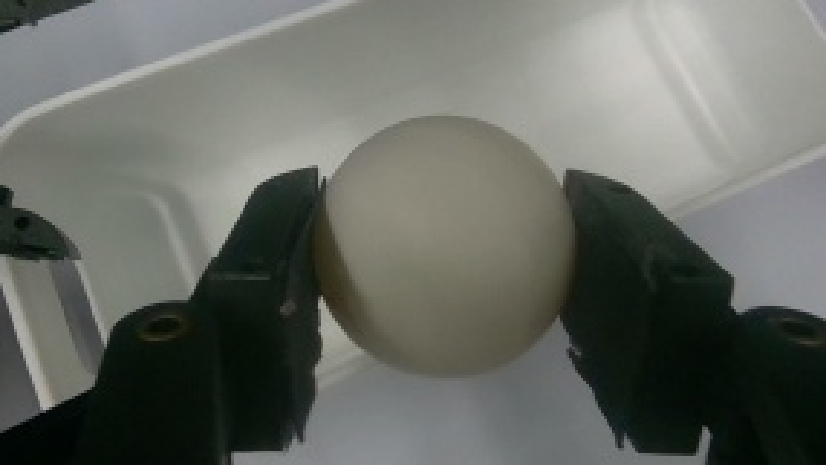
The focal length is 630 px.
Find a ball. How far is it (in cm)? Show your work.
Location: (443, 223)
Endpoints: (443, 116), (443, 374)
Apparent size = 374 − 116 = 258 px
True size ≈ 4.0 cm
Distance = focal length × true size ÷ apparent size = 630 × 4.0 ÷ 258 = 9.8 cm
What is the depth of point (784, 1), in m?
0.235
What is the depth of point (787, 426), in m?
0.058
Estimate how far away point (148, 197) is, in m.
0.249
